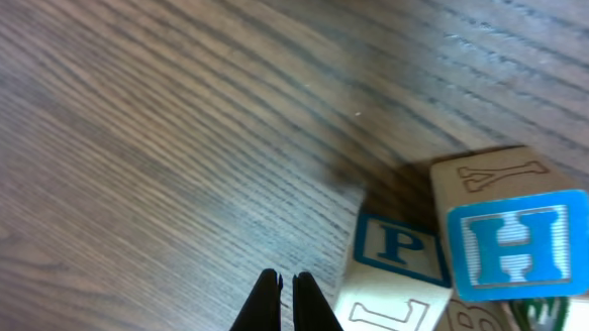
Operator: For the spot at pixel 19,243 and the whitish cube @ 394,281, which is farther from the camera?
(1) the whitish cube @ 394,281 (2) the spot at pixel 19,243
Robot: 2
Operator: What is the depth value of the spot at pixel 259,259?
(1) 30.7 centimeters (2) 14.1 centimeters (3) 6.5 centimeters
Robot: 2
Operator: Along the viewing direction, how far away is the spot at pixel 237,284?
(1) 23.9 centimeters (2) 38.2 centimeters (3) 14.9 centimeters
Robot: 3
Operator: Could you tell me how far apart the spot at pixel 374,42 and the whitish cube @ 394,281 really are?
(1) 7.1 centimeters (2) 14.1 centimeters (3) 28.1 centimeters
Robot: 1
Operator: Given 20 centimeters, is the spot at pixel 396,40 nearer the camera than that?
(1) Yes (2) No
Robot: 1
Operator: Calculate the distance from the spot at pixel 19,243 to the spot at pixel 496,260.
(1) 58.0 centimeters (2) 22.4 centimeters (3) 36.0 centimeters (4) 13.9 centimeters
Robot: 2
